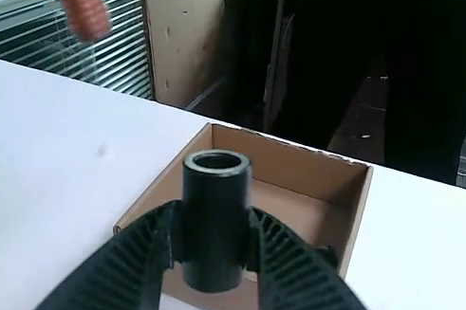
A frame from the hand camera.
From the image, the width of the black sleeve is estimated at 21 mm.
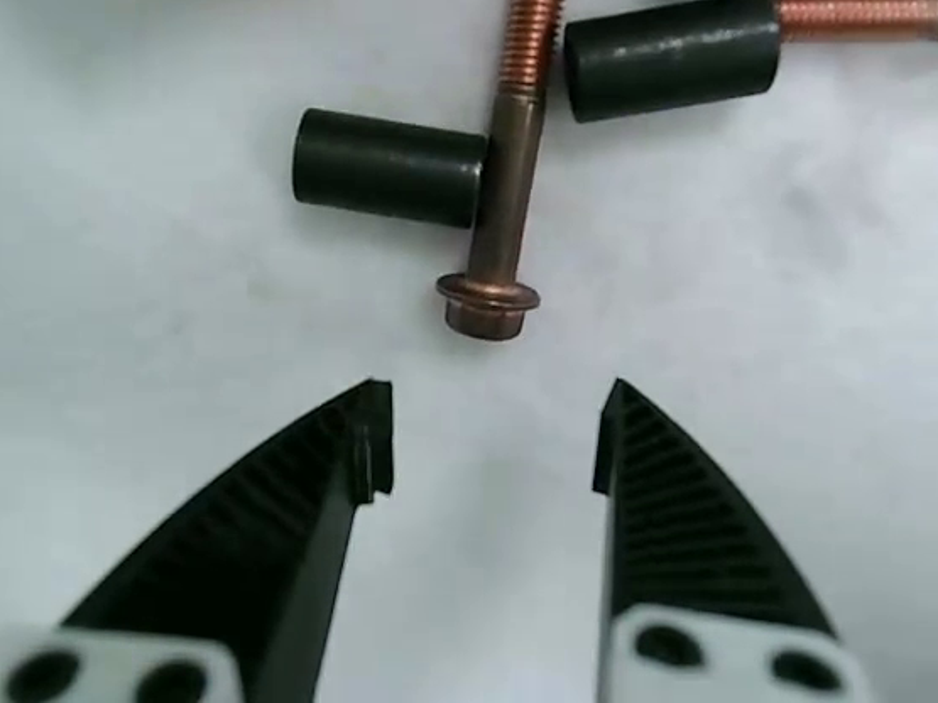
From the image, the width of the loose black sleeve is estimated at 18 mm.
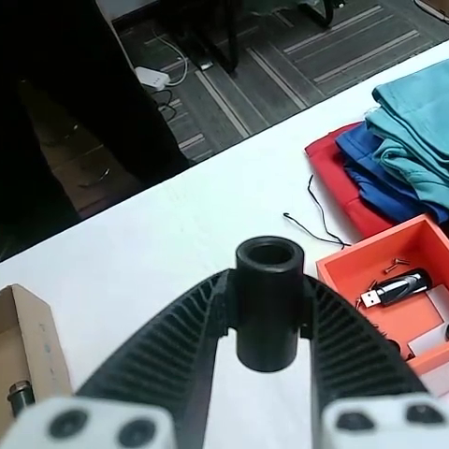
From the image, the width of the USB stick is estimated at 18 mm.
